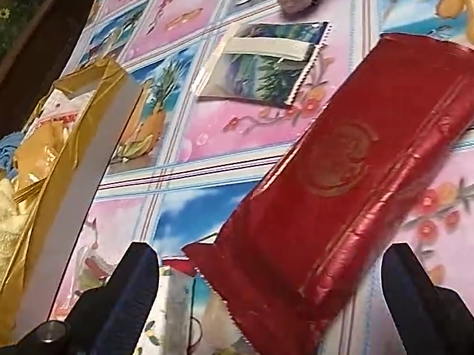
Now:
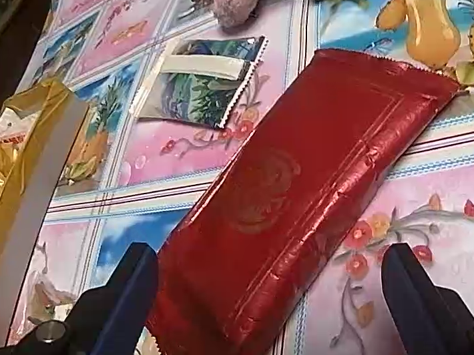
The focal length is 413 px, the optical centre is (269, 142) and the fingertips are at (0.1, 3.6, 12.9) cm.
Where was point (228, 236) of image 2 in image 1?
[305, 201]
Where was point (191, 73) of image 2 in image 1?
[256, 54]
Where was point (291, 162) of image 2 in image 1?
[368, 130]
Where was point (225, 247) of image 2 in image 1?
[301, 211]
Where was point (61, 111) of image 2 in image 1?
[116, 91]
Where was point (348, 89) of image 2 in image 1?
[417, 67]
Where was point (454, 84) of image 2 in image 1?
out of view
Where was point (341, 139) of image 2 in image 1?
[414, 111]
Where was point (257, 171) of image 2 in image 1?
[333, 140]
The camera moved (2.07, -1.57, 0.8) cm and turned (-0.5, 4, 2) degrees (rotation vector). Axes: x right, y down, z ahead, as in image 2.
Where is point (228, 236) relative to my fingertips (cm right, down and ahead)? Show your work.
In image 1: (305, 201)
Lens distortion: small
Without the rotation = (305, 201) rotated by (0.5, -4, -2) degrees = (278, 196)
Shift in x = 278 - 228 = 50 px
Pixels from centre = 278 - 269 = 9 px
Depth = (focal length * move right - pixels from centre * move ahead) / shift = (413 * 2.07 - 9 * 0.8) / 50 = (854.91 - 7.2) / 50 = 847.71 / 50 = 17.0 cm
Right of the camera = (x - centre x) * depth / focal length = (228 - 269) * 17.0 / 413 = -1.7 cm
Down from the camera = (y - centre y) * depth / focal length = (236 - 142) * 17.0 / 413 = 3.9 cm
Offset = (right, down, depth) - fingertips = (-1.7, 3.9, 17.0) - (0.1, 3.6, 12.9) = (-1.8, 0.3, 4.1) cm
Would closing now pinch that exact spot? no
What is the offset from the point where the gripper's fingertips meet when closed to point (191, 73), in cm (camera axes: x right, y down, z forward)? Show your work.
In image 1: (256, 54)
Lens distortion: small
Without the rotation = (256, 54) rotated by (0.5, -4, -2) degrees = (224, 51)
Shift in x = 224 - 191 = 33 px
Pixels from centre = 224 - 269 = -45 px
Depth = (focal length * move right - pixels from centre * move ahead) / shift = (413 * 2.07 - (-45) * 0.8) / 33 = (854.91 - (-36)) / 33 = 890.91 / 33 = 27.0 cm
Right of the camera = (x - centre x) * depth / focal length = (191 - 269) * 27.0 / 413 = -5.1 cm
Down from the camera = (y - centre y) * depth / focal length = (73 - 142) * 27.0 / 413 = -4.5 cm
Offset = (right, down, depth) - fingertips = (-5.1, -4.5, 27.0) - (0.1, 3.6, 12.9) = (-5.2, -8.1, 14.1) cm
Would closing now pinch that exact spot? no
